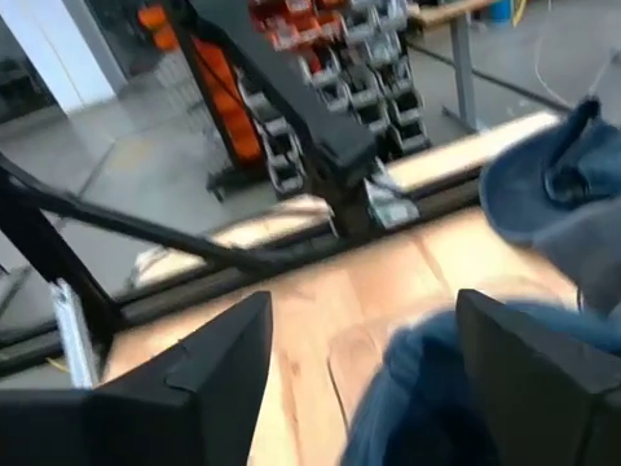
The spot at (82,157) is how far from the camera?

438.3 centimetres

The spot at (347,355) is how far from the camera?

43.4 centimetres

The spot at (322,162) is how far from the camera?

49.7 centimetres

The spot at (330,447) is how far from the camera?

36.0 centimetres

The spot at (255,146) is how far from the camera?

256.0 centimetres

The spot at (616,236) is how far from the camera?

22.4 centimetres

